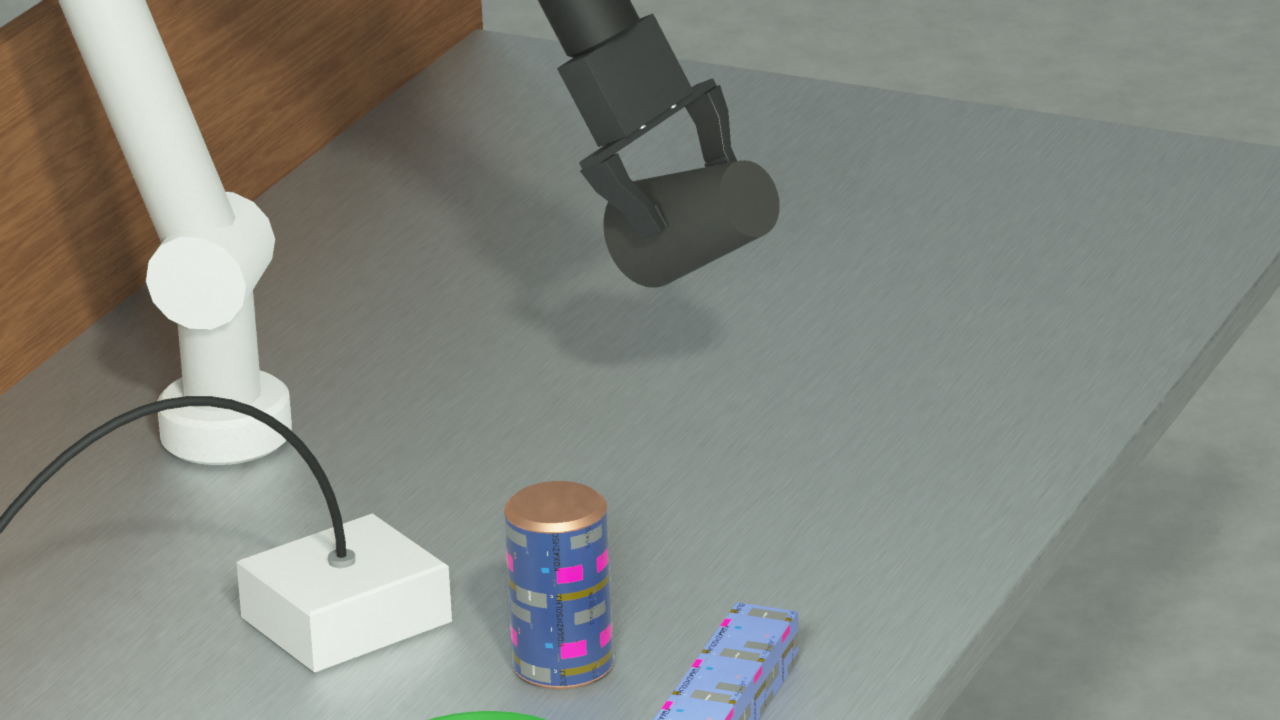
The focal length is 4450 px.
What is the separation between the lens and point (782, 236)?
3.495 metres

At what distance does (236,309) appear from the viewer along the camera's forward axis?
312.5cm

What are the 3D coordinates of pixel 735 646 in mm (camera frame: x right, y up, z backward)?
(61, -183, -2847)

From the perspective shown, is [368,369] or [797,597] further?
[368,369]

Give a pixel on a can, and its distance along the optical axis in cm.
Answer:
(559, 584), 283.9 cm

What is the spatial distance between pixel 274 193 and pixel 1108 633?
1.477 m

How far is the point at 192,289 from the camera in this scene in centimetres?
312.4

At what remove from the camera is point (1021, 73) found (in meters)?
6.173

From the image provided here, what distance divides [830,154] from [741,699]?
927 mm

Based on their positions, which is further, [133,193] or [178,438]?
[133,193]

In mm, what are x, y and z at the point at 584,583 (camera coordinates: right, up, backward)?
(-35, -143, -2844)

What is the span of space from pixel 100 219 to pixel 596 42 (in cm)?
53.8

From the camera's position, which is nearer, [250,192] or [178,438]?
[178,438]

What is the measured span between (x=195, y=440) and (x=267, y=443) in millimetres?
52

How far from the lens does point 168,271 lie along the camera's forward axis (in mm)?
3122

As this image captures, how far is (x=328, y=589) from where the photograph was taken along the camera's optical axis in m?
2.915

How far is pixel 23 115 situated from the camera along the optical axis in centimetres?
325.9

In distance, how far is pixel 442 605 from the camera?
295.0 centimetres
